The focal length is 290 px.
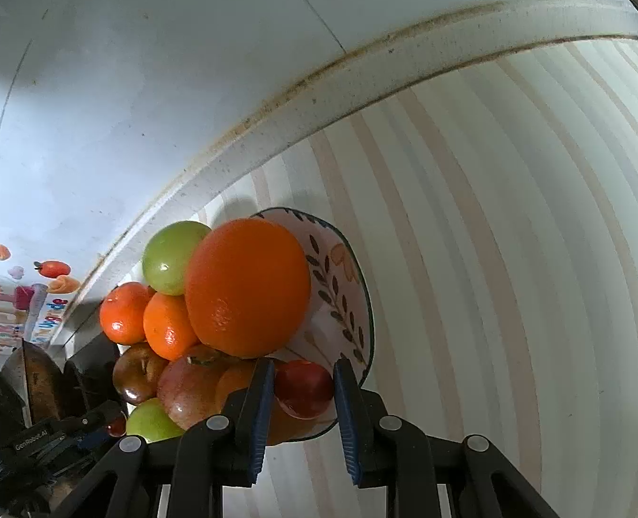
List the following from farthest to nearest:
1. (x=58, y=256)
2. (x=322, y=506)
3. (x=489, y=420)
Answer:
(x=58, y=256), (x=322, y=506), (x=489, y=420)

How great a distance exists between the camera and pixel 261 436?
0.240 feet

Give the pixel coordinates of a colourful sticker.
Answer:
[16,297]

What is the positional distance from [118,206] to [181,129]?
0.403 ft

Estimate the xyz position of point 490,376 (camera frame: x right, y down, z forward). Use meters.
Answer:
(0.099, 0.063, 0.136)

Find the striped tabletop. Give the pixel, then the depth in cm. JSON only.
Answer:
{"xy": [518, 278], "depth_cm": 14.0}

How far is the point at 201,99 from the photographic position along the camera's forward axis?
0.186 metres

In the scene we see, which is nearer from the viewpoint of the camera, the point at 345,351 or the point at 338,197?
the point at 345,351

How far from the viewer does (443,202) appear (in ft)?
0.563

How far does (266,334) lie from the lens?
14.4cm

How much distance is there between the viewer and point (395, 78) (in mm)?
194

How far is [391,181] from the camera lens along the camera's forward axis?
0.192 m

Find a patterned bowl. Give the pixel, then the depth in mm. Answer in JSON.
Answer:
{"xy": [343, 302], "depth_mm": 177}

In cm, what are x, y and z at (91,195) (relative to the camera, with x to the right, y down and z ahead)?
(-22.3, -7.2, 22.2)

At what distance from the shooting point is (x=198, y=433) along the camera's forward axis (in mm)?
64

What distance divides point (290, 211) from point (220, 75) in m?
0.115

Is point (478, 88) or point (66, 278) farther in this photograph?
point (66, 278)

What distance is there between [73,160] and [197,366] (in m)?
0.208

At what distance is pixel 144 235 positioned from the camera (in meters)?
0.297

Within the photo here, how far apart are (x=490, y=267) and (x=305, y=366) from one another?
11.9cm
